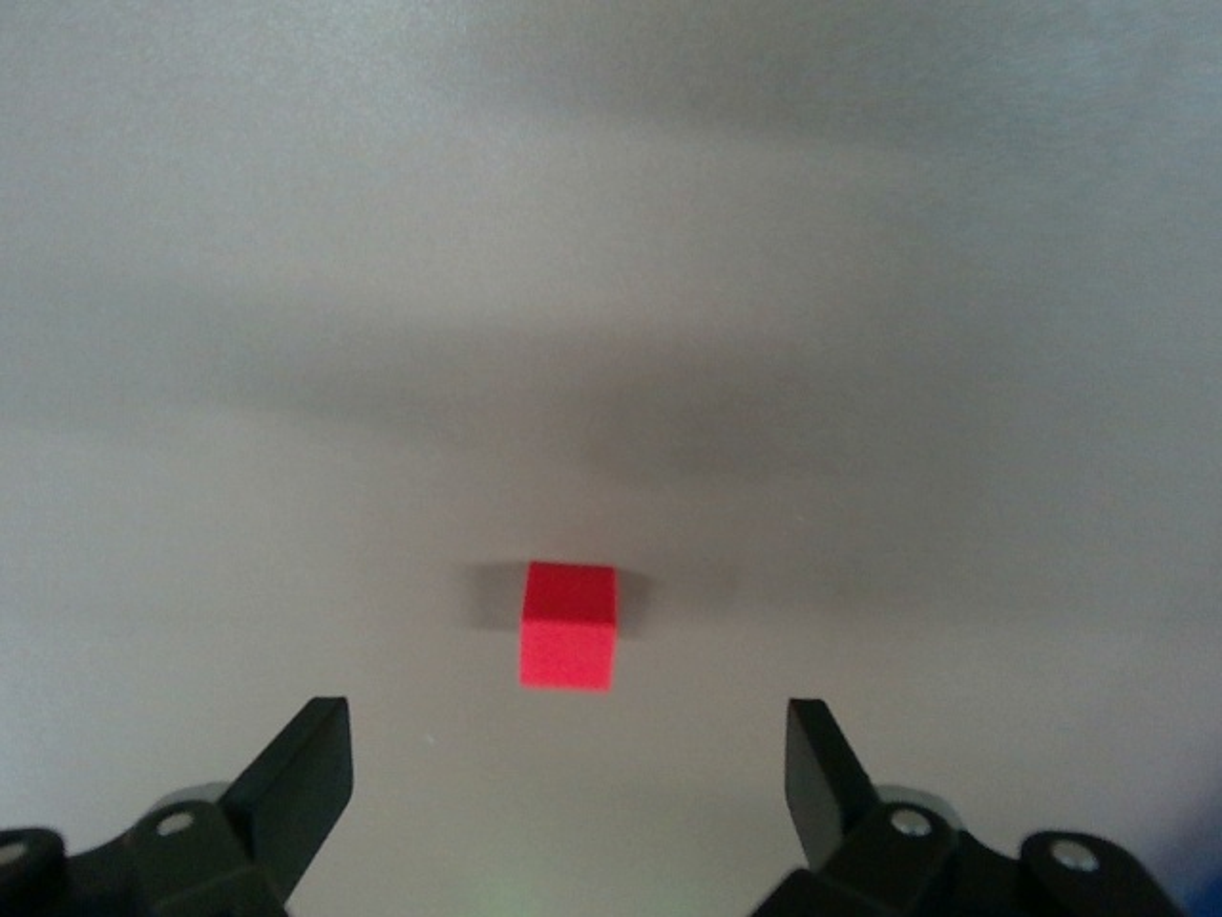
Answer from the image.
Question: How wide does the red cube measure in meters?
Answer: 0.033 metres

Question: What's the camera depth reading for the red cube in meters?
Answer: 0.271 metres

